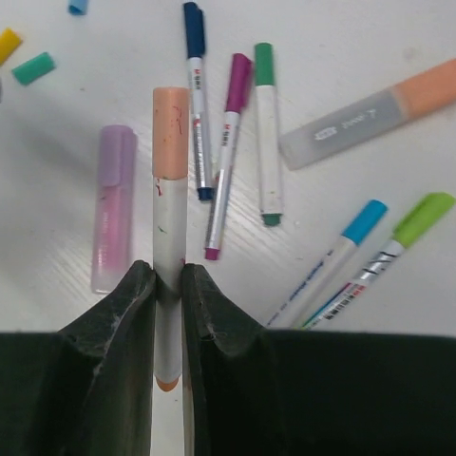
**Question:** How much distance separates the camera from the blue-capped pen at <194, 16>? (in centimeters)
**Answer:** roughly 25.9 cm

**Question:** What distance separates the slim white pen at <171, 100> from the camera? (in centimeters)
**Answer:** roughly 12.0 cm

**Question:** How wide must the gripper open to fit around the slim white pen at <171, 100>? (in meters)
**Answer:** roughly 0.012 m

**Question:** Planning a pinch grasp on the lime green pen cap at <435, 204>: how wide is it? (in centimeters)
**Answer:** roughly 1.4 cm

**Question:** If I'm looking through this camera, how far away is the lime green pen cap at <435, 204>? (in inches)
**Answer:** roughly 8.7 in

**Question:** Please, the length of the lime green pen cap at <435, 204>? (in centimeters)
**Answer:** roughly 4.1 cm

